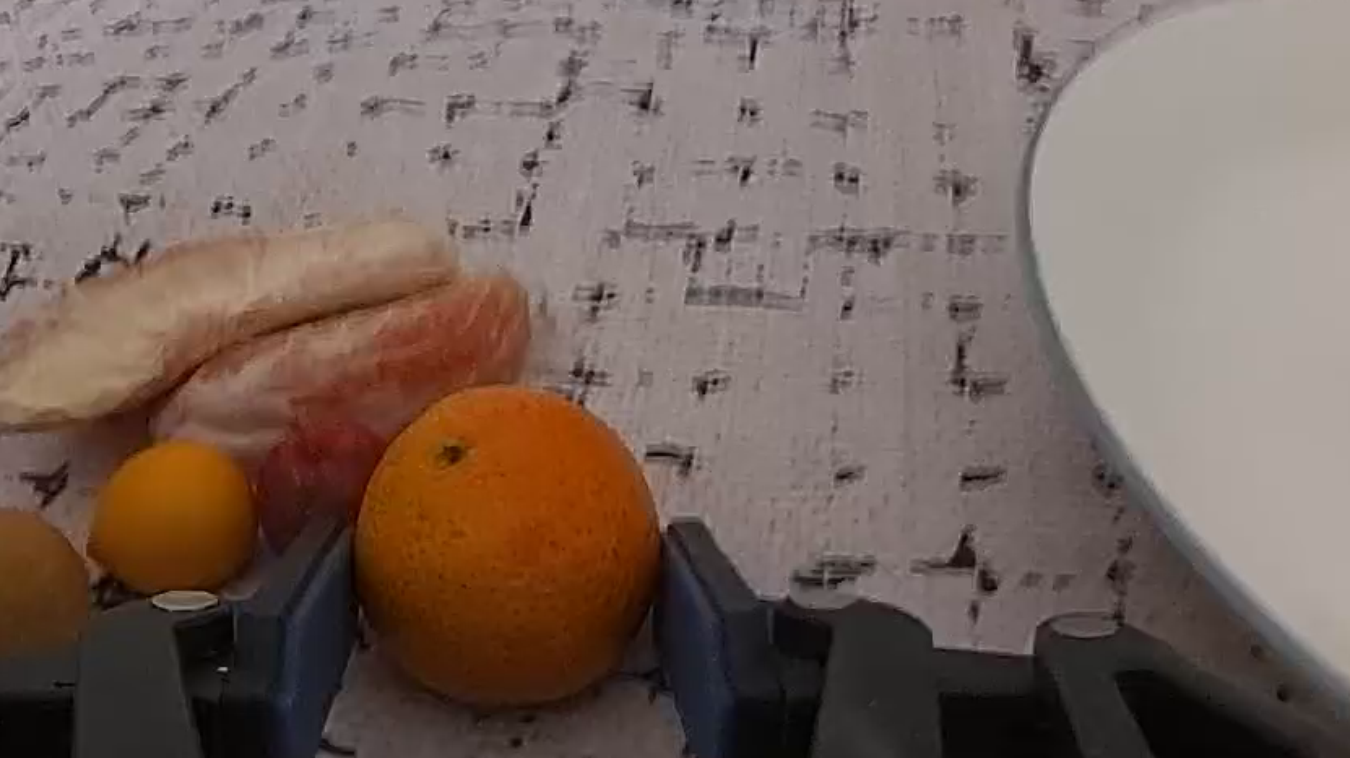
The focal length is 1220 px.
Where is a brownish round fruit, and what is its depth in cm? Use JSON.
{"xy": [4, 575], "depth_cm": 16.3}
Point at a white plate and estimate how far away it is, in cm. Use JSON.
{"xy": [1267, 202], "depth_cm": 19.5}
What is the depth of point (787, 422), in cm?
19.3
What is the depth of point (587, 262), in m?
0.235
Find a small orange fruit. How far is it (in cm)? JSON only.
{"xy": [509, 523], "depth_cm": 14.2}
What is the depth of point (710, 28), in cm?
30.5
